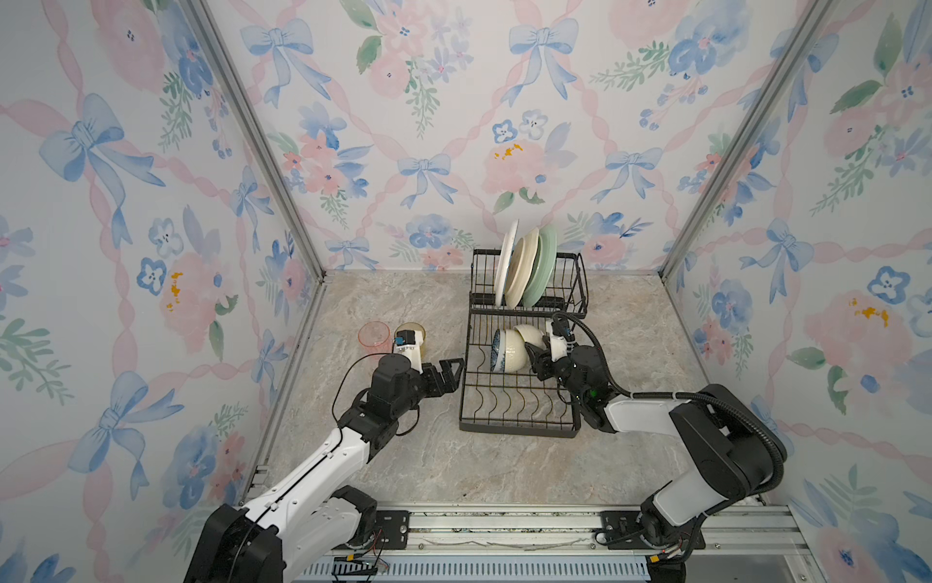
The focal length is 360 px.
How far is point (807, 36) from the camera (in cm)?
72.7
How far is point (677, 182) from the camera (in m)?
1.018
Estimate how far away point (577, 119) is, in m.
0.889
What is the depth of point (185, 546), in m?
0.687
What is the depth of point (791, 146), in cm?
79.5
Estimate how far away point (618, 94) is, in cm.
84.8
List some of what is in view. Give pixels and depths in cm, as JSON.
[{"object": "blue floral bowl", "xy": [497, 357], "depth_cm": 90.6}, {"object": "aluminium base rail", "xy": [747, 529], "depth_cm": 77.3}]
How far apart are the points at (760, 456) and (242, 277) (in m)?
1.028
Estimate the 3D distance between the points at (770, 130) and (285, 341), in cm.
136.1
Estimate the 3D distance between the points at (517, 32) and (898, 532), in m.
1.124
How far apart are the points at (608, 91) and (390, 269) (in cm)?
81.3
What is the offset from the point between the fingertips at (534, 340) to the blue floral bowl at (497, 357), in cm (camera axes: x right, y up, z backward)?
-9.4, -4.2, 0.9
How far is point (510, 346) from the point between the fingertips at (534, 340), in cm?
6.5
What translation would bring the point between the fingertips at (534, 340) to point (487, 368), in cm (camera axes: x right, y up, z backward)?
-11.7, -8.3, -7.3
